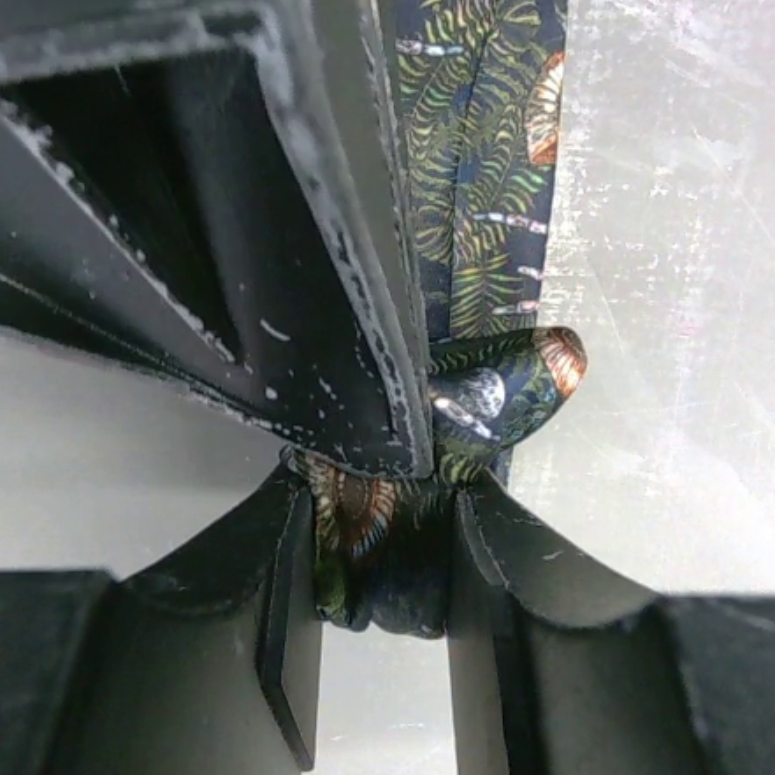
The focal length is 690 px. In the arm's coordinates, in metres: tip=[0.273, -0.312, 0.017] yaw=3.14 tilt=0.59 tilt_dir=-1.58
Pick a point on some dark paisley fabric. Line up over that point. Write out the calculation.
Dark paisley fabric: at (480, 6)
Where the gripper would land: (385, 454)
Offset right in the image ≈ 0.018 m
Offset up in the image ≈ 0.088 m
Image right, in the arm's axes = (cos(yaw), sin(yaw)) = (cos(3.14), sin(3.14)) = (-1.000, 0.002)
Image up, in the arm's axes = (-sin(yaw), cos(yaw)) = (-0.002, -1.000)
Move = offset right × image right + offset up × image up = 0.018 × (-1.000, 0.002) + 0.088 × (-0.002, -1.000) = (-0.018, -0.088) m
Goal = tip + move = (0.273, -0.312) + (-0.018, -0.088) = (0.255, -0.400) m
Distance to move = √((-0.018)² + (-0.088)²) = 0.090 m
Lined up already (within 0.02 m)? 0.090 ≥ 0.02, so no
